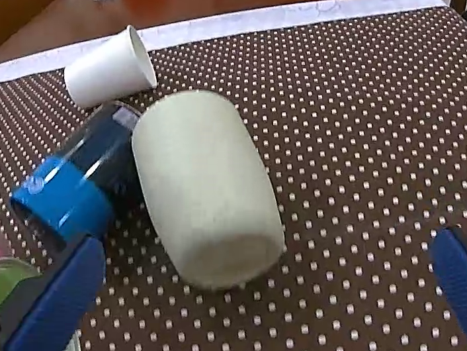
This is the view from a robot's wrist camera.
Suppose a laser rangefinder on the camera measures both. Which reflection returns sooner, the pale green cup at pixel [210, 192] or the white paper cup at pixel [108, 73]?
the pale green cup
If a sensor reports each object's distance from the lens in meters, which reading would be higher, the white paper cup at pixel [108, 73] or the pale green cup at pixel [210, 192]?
the white paper cup
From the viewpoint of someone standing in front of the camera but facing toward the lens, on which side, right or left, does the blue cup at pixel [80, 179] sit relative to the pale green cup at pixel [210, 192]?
right
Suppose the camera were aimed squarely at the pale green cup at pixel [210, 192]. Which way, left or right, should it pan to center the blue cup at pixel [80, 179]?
left
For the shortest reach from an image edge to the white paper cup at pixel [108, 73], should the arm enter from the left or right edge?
left
